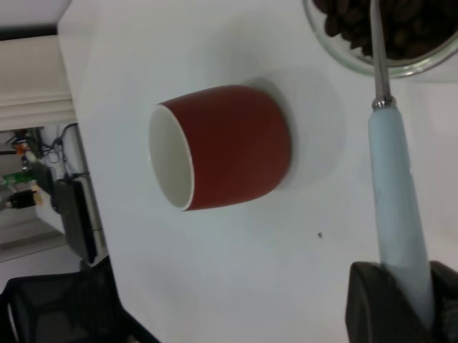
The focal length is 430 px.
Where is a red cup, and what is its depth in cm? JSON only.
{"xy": [220, 141], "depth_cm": 29.5}
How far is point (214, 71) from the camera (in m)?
0.404
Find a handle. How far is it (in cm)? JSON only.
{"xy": [401, 241], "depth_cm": 11.6}
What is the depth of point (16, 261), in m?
2.951
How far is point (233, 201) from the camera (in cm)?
33.1
